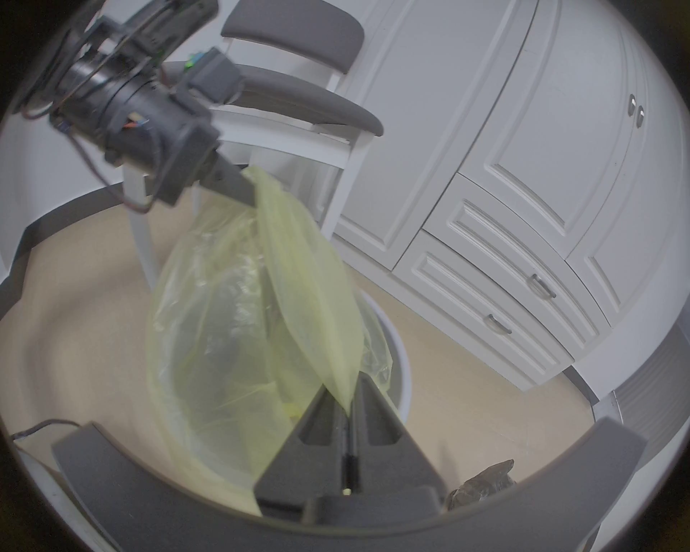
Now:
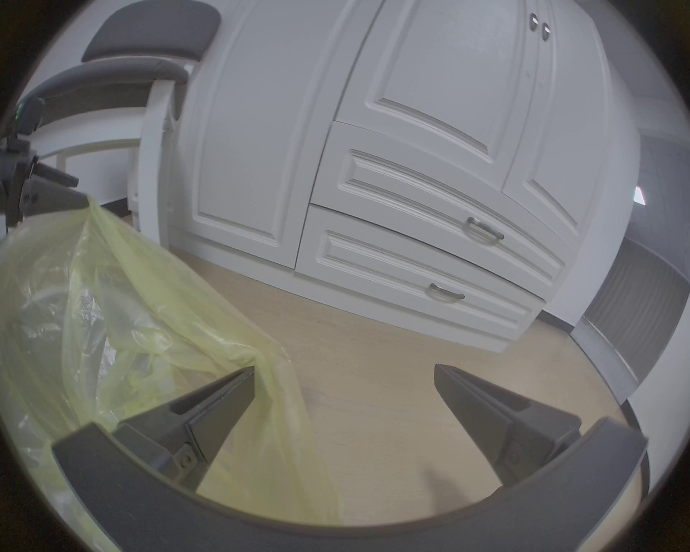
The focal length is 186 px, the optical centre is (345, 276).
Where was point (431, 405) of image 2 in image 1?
[460, 403]
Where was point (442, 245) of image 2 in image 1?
[508, 288]
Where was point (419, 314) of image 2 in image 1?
[472, 335]
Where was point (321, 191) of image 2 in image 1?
[433, 222]
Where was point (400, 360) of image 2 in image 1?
[447, 364]
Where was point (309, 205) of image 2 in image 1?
[420, 229]
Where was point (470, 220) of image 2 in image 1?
[534, 276]
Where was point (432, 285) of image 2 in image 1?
[490, 315]
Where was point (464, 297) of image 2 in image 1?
[511, 332]
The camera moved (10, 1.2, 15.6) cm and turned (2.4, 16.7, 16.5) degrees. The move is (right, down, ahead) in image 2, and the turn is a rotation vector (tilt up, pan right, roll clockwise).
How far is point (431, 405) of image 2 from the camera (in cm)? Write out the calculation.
In image 1: (460, 403)
Lens distortion: too large to triangulate
Estimated depth ~ 33.4 cm
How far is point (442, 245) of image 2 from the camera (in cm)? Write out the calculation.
In image 1: (508, 288)
Lens distortion: too large to triangulate
Estimated depth ~ 40.0 cm
